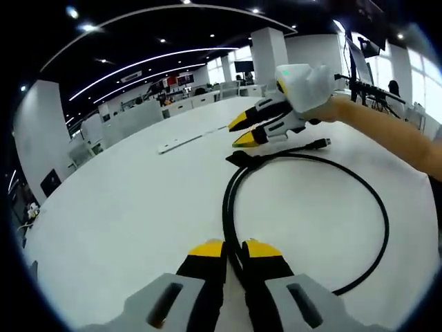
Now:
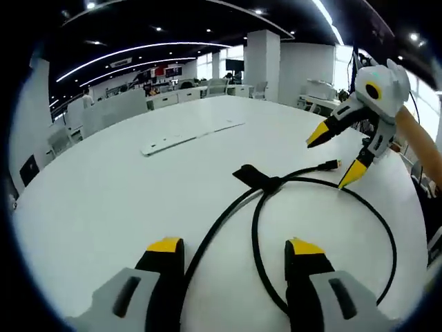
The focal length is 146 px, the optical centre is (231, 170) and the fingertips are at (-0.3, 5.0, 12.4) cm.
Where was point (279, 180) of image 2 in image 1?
[262, 159]
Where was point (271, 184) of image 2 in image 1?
[254, 162]
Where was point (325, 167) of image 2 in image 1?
[313, 146]
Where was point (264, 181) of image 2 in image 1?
[250, 161]
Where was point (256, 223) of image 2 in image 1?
[232, 201]
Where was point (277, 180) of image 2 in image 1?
[261, 158]
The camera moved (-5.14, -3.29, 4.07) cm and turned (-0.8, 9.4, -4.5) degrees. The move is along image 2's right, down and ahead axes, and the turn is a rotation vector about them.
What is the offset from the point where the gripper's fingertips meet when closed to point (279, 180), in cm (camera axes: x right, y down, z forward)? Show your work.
In image 1: (262, 159)
Lens distortion: small
Without the rotation = (262, 159) rotated by (0.8, -9.4, 4.5) degrees = (238, 159)
Shift in x = 238 − 279 = -41 px
Pixels from centre = 238 − 231 = 7 px
Depth = (focal length × move right − pixels from centre × move ahead) / shift = (146 × (-5.14) − 7 × 4.07) / (-41) = (-750.44 − 28.49) / (-41) = -778.93 / (-41) = 19.0 cm
Right of the camera ≈ 6.4 cm
Down from the camera ≈ 1.4 cm
From the fingertips = (right, down, depth) − fingertips = (6.4, 1.4, 19.0) − (-0.3, 5.0, 12.4) = (6.7, -3.6, 6.6) cm
Between the fingers? no
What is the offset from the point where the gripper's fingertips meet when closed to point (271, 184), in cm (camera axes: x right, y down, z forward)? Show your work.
In image 1: (254, 162)
Lens distortion: small
Without the rotation = (254, 162) rotated by (0.8, -9.4, 4.5) degrees = (231, 161)
Shift in x = 231 − 271 = -40 px
Pixels from centre = 231 − 231 = 0 px
Depth = (focal length × move right − pixels from centre × move ahead) / shift = (146 × (-5.14) − 0 × 4.07) / (-40) = (-750.44 − 0) / (-40) = -750.44 / (-40) = 18.8 cm
Right of the camera = (x − centre x) × depth / focal length = (271 − 231) × 18.8 / 146 = 5.2 cm
Down from the camera = (y − centre y) × depth / focal length = (184 − 170) × 18.8 / 146 = 1.8 cm
From the fingertips = (right, down, depth) − fingertips = (5.2, 1.8, 18.8) − (-0.3, 5.0, 12.4) = (5.5, -3.2, 6.4) cm
Between the fingers? no
